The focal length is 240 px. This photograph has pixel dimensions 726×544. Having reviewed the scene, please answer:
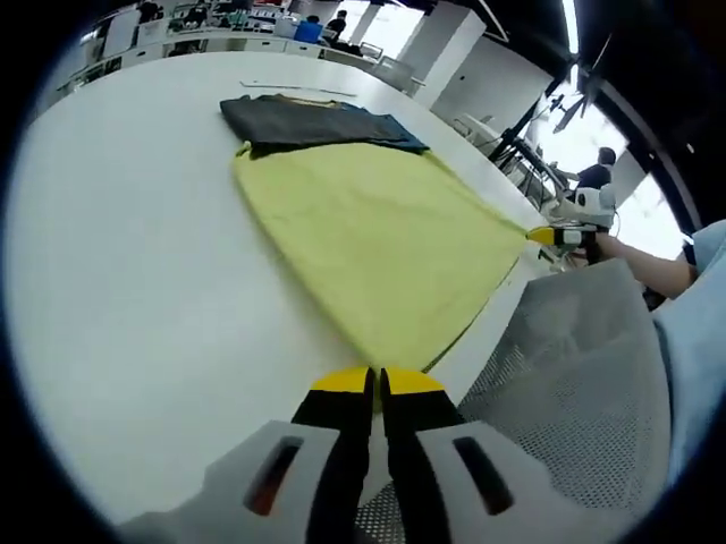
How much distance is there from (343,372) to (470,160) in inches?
24.72

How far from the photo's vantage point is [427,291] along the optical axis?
0.190 m

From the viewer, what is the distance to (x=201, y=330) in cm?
10.9

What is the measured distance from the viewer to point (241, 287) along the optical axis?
135 millimetres

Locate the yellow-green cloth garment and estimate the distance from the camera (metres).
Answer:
(374, 232), 0.207 metres

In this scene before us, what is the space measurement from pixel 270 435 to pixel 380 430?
0.300 ft

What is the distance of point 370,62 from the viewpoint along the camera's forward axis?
7.073 feet

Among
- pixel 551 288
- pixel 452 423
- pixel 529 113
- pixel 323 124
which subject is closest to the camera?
pixel 452 423

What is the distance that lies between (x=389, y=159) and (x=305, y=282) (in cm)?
24.5

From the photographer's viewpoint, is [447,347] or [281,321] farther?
[447,347]

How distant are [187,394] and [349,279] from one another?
13.2cm

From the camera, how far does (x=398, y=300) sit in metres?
0.172

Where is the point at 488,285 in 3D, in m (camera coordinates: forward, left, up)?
(0.246, -0.128, -0.021)

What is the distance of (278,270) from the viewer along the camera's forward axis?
0.507 ft

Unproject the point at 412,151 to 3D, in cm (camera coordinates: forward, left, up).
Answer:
(38.8, -6.8, 20.4)

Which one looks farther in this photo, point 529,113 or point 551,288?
point 529,113

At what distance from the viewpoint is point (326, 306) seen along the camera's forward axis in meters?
0.153

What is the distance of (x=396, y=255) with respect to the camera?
201 mm

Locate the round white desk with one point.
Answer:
(125, 249)
